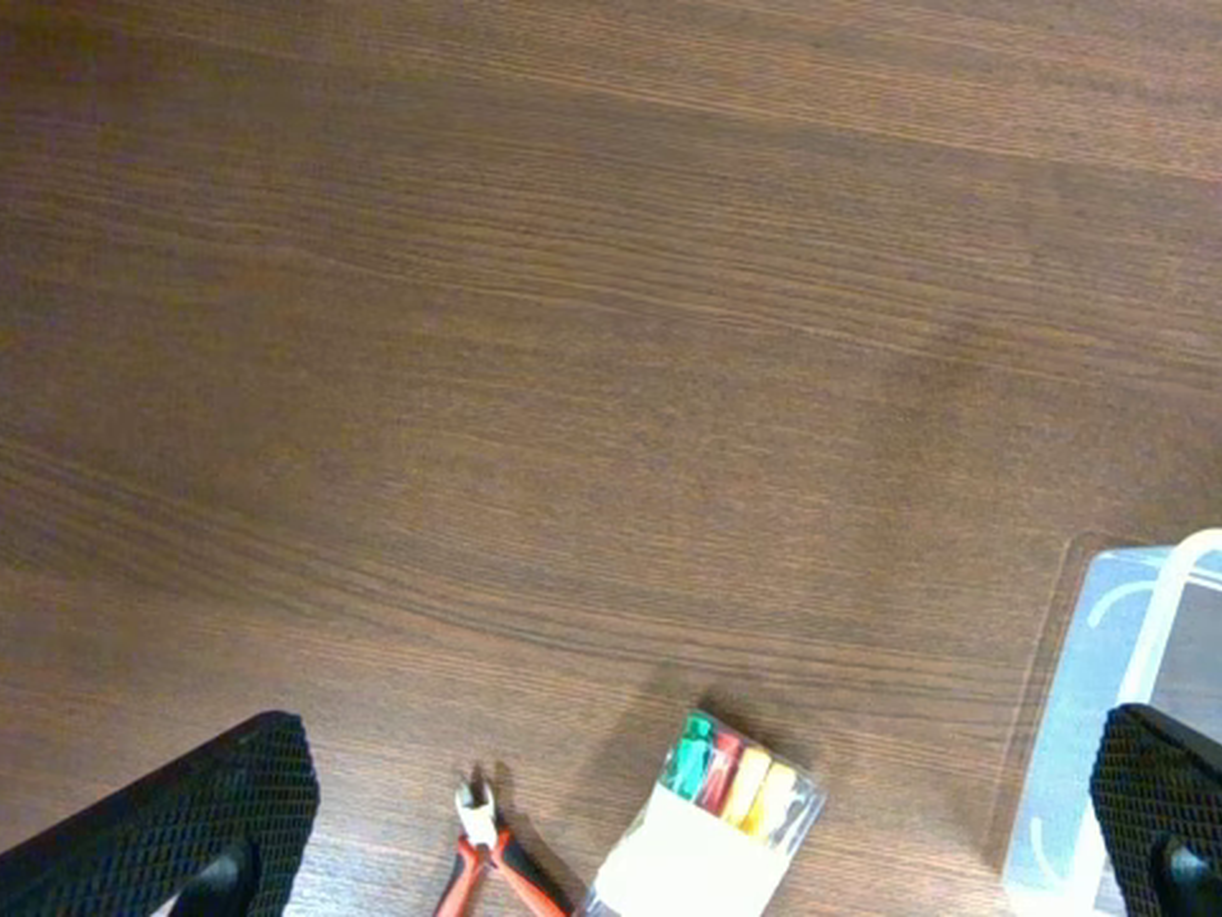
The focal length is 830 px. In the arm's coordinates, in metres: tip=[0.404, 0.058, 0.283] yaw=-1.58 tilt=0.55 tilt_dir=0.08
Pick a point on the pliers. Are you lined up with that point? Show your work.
Pliers: at (490, 849)
Where the gripper would land: (741, 591)
Offset right in the image: about -0.113 m
Offset up in the image: about -0.118 m
Image right, in the arm's axes = (cos(yaw), sin(yaw)) = (cos(-1.58), sin(-1.58)) = (-0.009, -1.000)
Image up, in the arm's axes = (-sin(yaw), cos(yaw)) = (1.000, -0.009)
Move = offset right * image right + offset up * image up = -0.113 * (-0.009, -1.000) + (-0.118) * (1.000, -0.009) = (-0.117, 0.114) m
New position = tip + move = (0.404, 0.058) + (-0.117, 0.114) = (0.287, 0.172) m
Length of the move = sqrt((-0.117)^2 + 0.114^2) = 0.163 m
Lined up (within 0.02 m)? 0.163 >= 0.02, so no
